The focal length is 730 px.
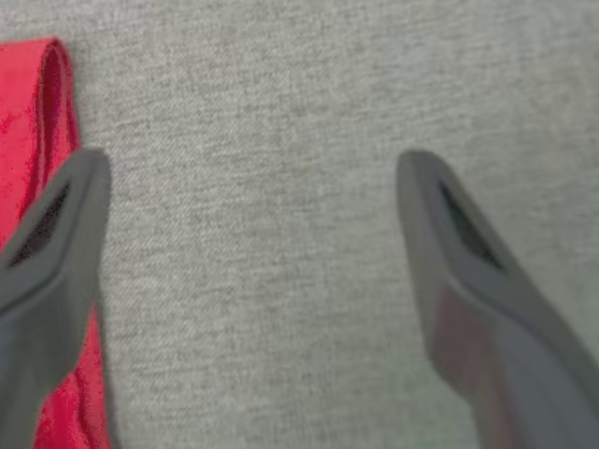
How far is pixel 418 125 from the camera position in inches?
6.52

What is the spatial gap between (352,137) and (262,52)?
0.030m

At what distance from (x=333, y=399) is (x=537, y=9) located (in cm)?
10.0

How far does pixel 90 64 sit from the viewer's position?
0.174 meters

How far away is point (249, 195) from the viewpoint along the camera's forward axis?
0.556ft

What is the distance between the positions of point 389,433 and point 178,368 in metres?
0.049

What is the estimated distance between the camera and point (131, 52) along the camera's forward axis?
0.173 meters

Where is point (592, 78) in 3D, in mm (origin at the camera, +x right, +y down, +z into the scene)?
(65, -33, 163)

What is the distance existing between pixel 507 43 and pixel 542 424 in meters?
0.111

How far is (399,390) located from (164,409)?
0.054 m

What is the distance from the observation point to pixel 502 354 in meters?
0.080

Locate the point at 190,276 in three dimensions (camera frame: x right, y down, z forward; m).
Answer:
(-0.026, 0.012, 0.171)

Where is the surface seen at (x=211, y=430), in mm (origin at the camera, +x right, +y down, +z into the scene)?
(-20, 47, 171)

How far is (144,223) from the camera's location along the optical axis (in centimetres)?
17.2

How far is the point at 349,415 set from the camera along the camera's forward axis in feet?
0.551

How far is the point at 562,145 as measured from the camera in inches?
6.42

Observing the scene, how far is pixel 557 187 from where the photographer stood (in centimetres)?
16.3
